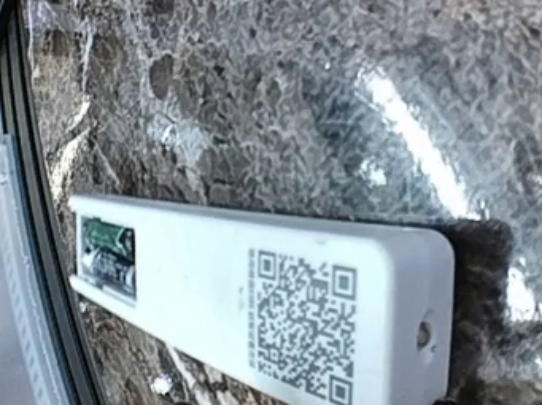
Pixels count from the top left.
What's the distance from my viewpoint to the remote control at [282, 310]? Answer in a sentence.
From the lens, the remote control at [282, 310] is about 98 millimetres away.
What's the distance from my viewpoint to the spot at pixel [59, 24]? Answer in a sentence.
From the lens, the spot at pixel [59, 24] is about 272 millimetres away.
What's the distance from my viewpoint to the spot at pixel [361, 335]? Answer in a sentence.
From the lens, the spot at pixel [361, 335] is about 85 millimetres away.
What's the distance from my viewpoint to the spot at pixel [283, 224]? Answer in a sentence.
From the lens, the spot at pixel [283, 224] is about 104 millimetres away.
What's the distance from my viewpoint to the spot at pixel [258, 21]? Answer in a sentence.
From the lens, the spot at pixel [258, 21] is about 137 millimetres away.
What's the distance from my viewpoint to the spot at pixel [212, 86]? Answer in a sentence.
From the lens, the spot at pixel [212, 86] is about 154 millimetres away.
